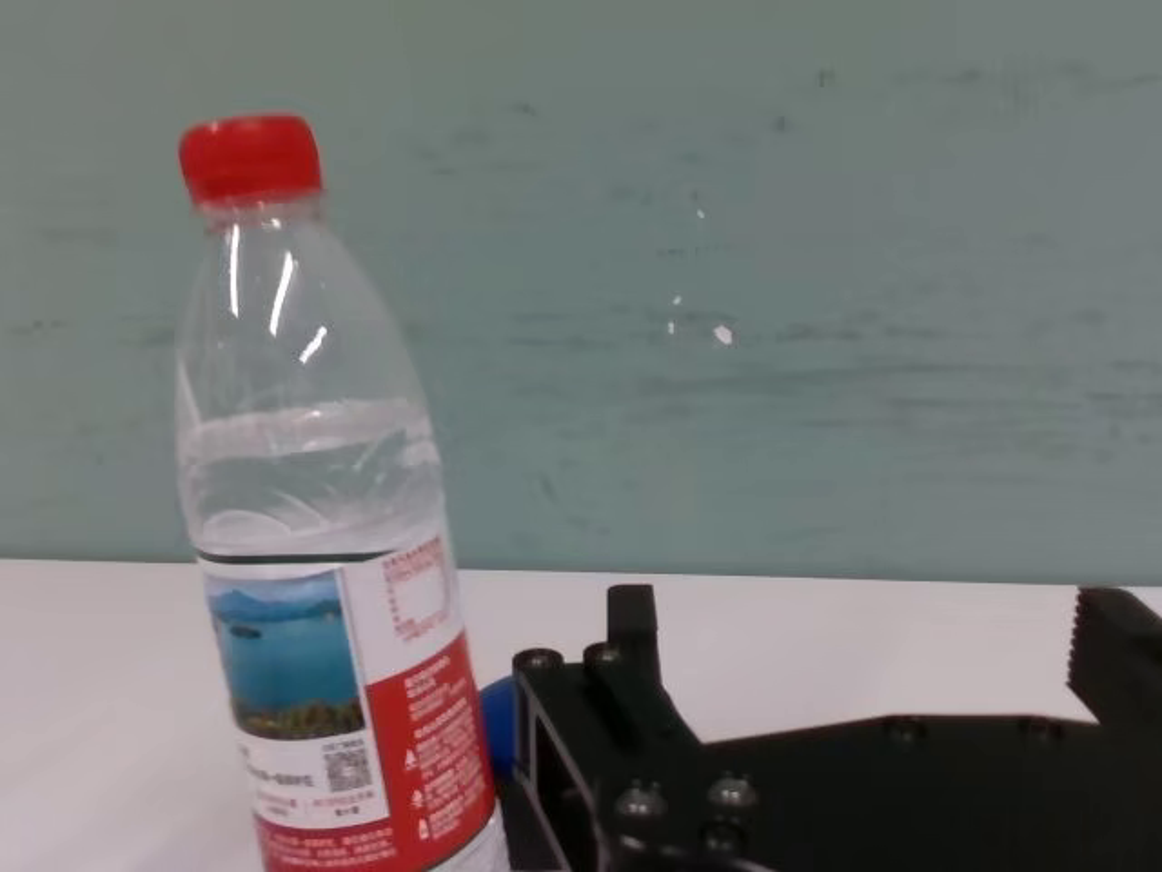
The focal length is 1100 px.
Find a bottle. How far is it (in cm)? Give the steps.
Location: (309, 462)
Edges: (187, 524), (439, 482)
Span in the image = sqrt((439 - 187)^2 + (524 - 482)^2) = 255 px
True span ≈ 6.2 cm
Distance from the camera = focal length * true span / span in the image = 1100 * 6.2 / 255 = 26.7 cm
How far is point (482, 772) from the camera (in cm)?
30.1
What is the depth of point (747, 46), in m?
0.489
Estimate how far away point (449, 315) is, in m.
0.585
